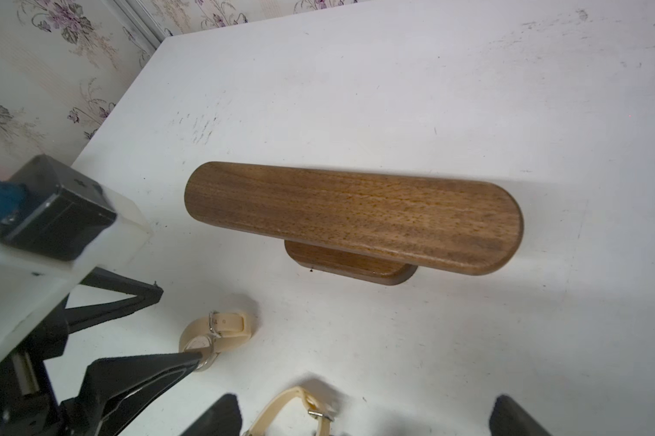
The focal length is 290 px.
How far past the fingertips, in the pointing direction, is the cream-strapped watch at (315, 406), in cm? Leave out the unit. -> 7.6
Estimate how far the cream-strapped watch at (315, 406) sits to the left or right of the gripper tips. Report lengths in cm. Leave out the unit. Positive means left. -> 3.3
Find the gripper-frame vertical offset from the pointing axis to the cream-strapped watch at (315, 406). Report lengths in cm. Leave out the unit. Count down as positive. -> 10.1
